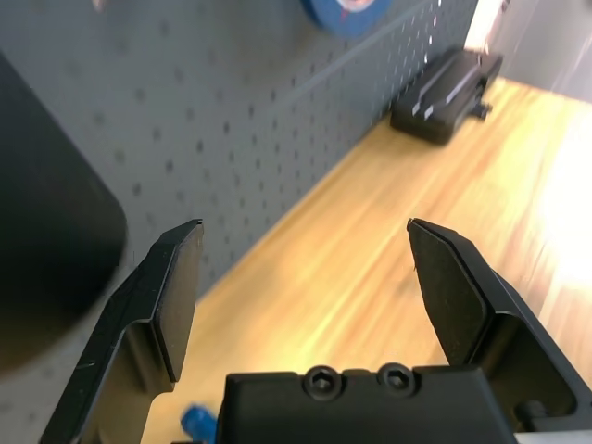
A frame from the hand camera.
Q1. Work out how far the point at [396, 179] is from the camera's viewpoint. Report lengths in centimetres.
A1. 38.7

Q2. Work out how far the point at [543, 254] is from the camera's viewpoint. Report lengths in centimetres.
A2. 33.2

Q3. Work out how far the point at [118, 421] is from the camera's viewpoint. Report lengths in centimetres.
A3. 7.0

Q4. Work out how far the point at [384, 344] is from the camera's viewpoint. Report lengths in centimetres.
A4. 29.0

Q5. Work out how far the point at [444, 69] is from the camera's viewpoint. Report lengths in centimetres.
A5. 46.6

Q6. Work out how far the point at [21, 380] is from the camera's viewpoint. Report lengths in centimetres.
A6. 18.1

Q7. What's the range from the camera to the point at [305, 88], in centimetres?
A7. 28.3

